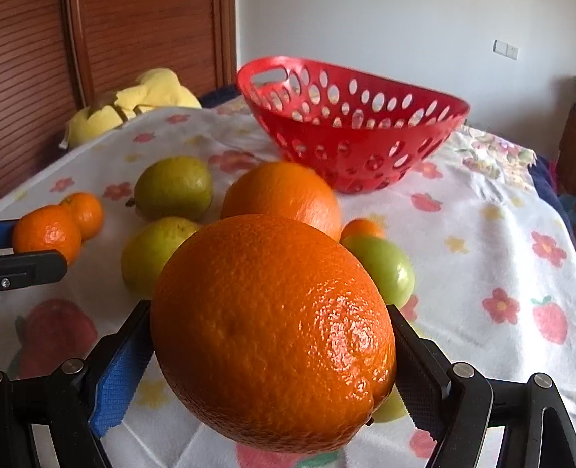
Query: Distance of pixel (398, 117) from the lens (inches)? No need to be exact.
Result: Estimated at 14 in.
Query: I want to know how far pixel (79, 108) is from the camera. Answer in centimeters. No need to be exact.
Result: Around 72 cm.
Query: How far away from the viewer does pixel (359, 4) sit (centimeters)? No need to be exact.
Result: That's 154 cm.
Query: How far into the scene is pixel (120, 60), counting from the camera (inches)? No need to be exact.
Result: I'd estimate 30 in.
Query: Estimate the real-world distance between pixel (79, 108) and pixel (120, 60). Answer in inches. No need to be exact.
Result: I'd say 8 in.
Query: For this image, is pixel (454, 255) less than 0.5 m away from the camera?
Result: yes
